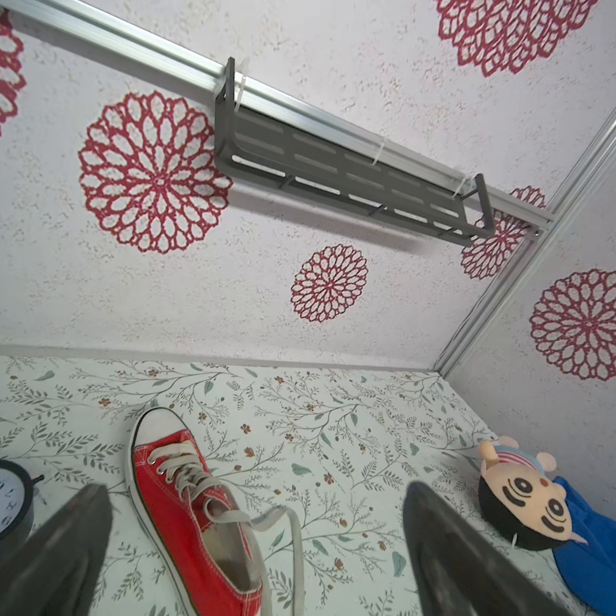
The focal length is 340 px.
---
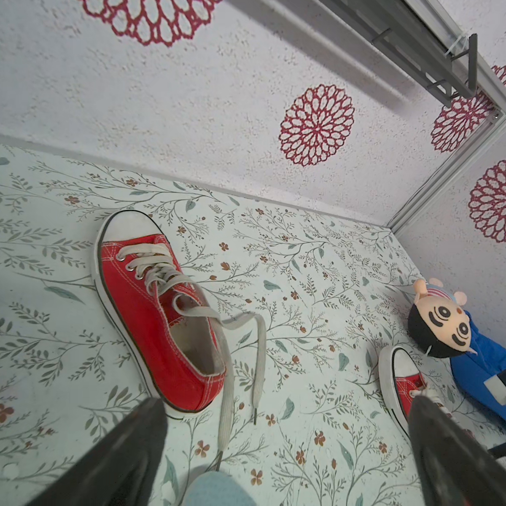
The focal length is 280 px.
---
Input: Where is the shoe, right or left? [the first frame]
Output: Left
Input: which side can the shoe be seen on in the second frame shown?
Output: Right
